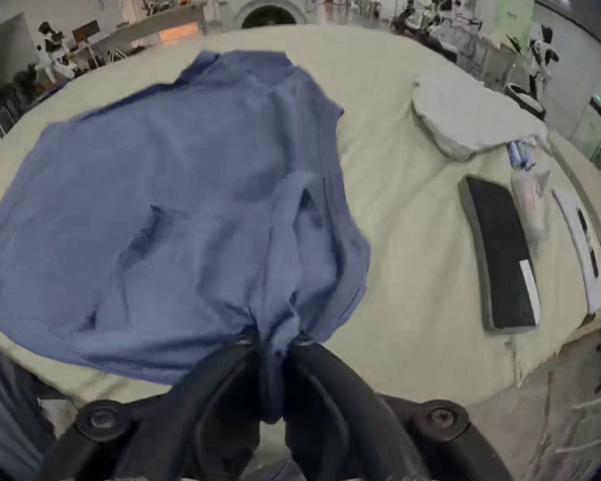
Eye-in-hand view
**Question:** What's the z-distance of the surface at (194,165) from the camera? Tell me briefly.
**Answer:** 21.8 cm.

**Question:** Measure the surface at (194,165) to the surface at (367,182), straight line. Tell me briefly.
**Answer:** The distance is about 17.9 cm.

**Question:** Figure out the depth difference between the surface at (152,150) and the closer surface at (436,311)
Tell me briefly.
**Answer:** The surface at (152,150) is farther by 7.3 cm.

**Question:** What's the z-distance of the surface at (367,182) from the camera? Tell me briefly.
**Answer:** Approximately 21.0 cm.

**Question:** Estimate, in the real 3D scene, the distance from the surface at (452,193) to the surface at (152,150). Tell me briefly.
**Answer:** Around 35.2 cm, point to point.

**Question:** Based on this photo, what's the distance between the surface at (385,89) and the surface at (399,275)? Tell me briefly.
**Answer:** ~31.6 cm

